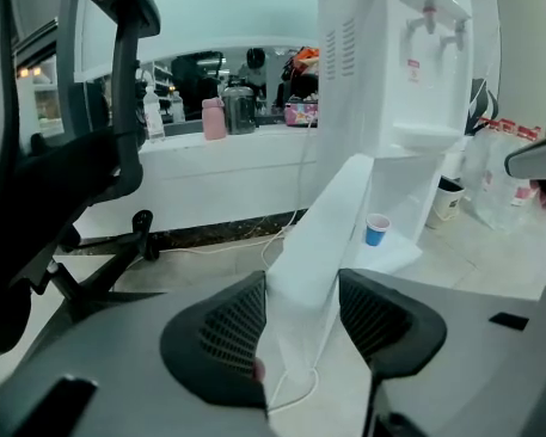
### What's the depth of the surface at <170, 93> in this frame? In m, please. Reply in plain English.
Its depth is about 0.698 metres.

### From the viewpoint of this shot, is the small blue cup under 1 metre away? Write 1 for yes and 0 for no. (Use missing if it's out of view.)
1

